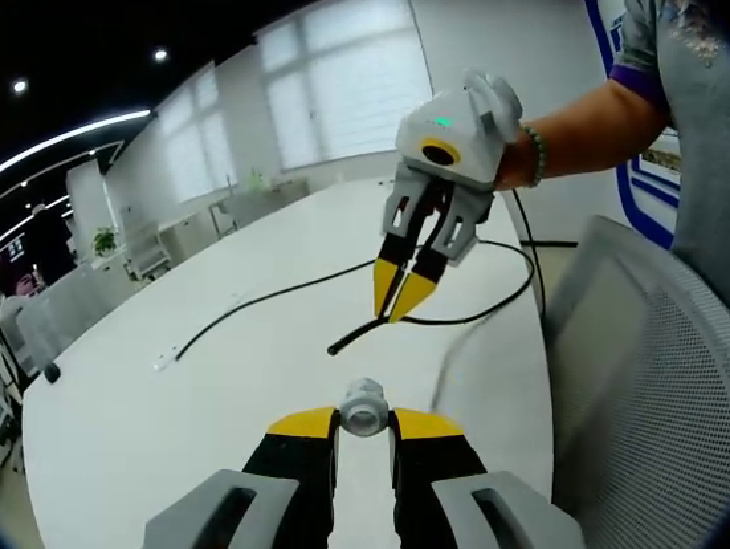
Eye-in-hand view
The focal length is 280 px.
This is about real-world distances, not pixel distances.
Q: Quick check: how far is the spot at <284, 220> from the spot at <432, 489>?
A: 1.30 meters
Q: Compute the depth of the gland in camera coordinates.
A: 0.11 meters
